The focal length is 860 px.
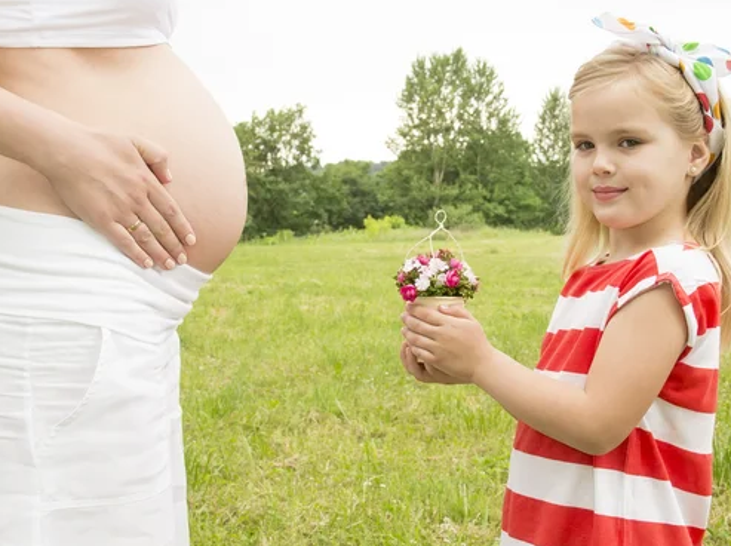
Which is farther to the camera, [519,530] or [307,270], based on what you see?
[307,270]

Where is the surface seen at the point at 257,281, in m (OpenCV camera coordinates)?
(-1.36, 0.10, 10.82)

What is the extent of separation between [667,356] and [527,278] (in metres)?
9.66

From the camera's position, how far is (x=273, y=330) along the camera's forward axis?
6678mm

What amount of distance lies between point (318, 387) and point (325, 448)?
893 millimetres

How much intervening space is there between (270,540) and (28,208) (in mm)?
1849

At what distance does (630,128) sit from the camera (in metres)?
1.49

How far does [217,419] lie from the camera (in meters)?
4.17

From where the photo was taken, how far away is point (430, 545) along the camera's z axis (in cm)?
271

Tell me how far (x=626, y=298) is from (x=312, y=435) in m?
2.67

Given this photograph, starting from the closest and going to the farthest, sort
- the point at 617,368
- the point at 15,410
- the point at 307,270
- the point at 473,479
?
1. the point at 15,410
2. the point at 617,368
3. the point at 473,479
4. the point at 307,270

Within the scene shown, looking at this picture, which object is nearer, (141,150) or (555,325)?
(141,150)

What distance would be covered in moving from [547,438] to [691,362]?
0.92ft

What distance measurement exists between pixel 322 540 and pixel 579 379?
1.56 meters

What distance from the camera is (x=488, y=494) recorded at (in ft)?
10.3

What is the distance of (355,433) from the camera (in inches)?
157

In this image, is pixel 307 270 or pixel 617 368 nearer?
pixel 617 368

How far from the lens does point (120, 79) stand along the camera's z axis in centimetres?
137

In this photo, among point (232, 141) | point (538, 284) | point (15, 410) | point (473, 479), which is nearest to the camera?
point (15, 410)

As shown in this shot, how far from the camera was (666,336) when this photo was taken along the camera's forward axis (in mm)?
1374

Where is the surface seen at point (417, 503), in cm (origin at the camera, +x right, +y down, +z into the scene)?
(18, 80, 298)

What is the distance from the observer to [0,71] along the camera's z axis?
4.26 feet

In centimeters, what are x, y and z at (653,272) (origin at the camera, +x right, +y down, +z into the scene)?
(47, 0, 141)
